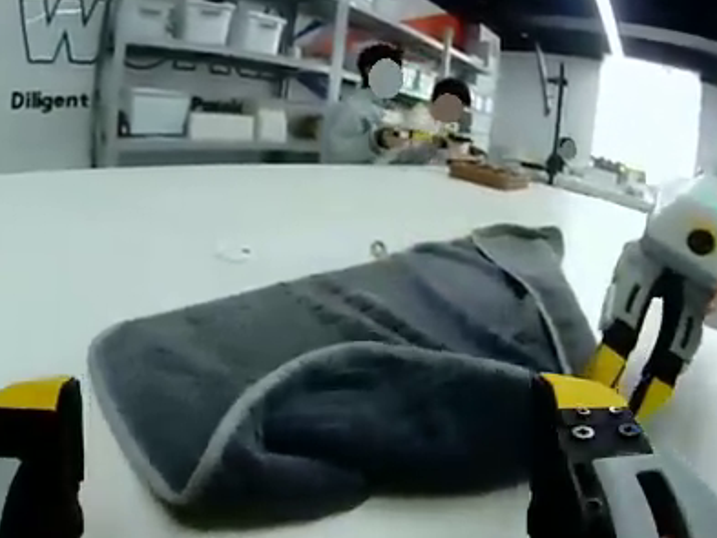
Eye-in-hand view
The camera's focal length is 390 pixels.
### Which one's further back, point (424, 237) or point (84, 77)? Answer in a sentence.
Point (84, 77) is further away.

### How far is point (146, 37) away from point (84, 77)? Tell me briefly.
0.67 metres or so.

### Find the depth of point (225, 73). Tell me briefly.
Close to 2.44 metres.

